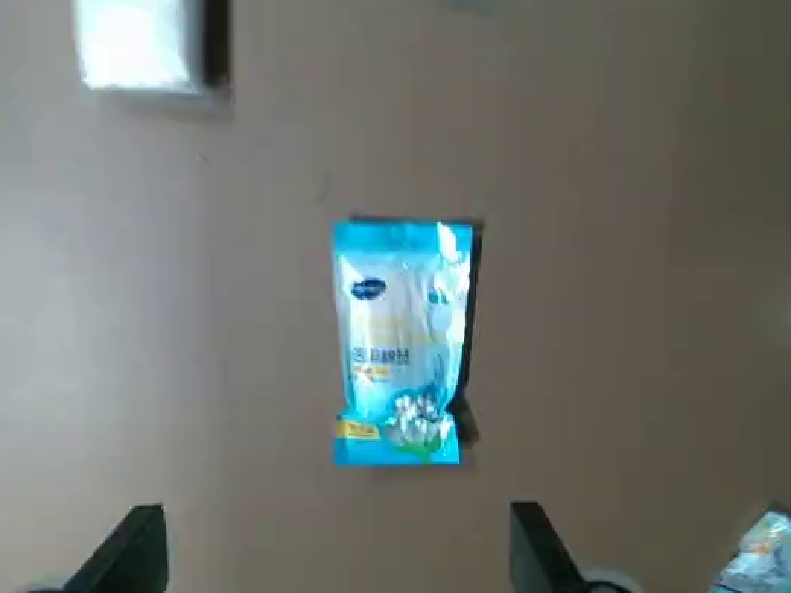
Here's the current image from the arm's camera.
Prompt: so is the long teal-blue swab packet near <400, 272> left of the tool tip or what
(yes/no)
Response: no

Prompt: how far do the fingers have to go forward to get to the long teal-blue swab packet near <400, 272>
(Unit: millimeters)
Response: 251

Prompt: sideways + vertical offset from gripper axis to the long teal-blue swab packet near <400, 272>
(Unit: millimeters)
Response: right 25, up 46

